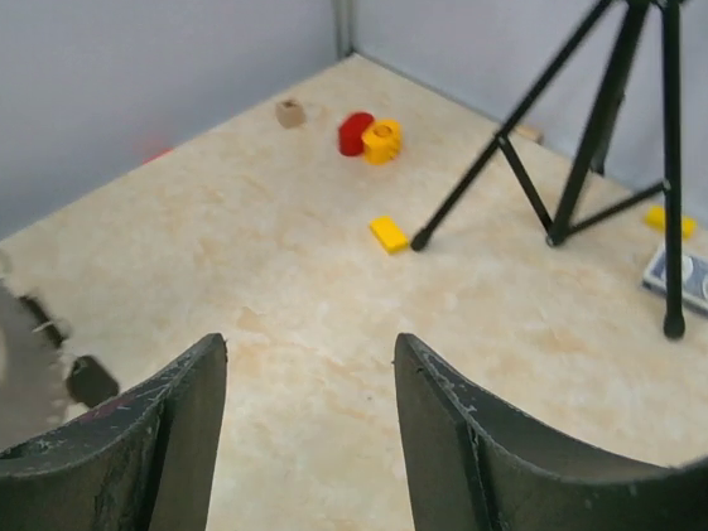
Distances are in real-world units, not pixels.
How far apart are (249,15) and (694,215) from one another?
661mm

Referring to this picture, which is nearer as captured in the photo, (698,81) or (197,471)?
(197,471)

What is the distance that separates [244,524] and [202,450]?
37.8 cm

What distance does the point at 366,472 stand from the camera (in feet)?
1.535

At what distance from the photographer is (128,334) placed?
0.566 meters

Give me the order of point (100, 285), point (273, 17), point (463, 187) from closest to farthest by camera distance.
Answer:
1. point (463, 187)
2. point (100, 285)
3. point (273, 17)

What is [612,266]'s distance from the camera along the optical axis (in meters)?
0.609

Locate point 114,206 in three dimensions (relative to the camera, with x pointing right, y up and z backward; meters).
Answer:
(-0.315, 0.078, -0.699)

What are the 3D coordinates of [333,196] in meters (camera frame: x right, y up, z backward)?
(-0.027, 0.088, -0.698)

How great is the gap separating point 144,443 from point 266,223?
60.1 cm

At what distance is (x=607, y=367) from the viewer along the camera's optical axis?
529 mm

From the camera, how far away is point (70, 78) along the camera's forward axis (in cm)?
67.5

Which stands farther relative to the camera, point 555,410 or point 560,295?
point 560,295

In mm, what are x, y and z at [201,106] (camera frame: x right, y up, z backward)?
(-238, 247, -836)

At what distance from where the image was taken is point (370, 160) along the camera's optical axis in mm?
737

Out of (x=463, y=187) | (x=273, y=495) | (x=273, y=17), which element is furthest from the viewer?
(x=273, y=17)

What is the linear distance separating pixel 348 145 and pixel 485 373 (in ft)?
1.192

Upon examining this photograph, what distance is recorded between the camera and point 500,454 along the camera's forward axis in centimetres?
7.1

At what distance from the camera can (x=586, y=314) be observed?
569mm

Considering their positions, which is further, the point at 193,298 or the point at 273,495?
the point at 193,298

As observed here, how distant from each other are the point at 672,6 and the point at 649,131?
26.3 cm

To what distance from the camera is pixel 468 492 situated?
7.6 centimetres

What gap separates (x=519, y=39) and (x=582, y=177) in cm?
26.9
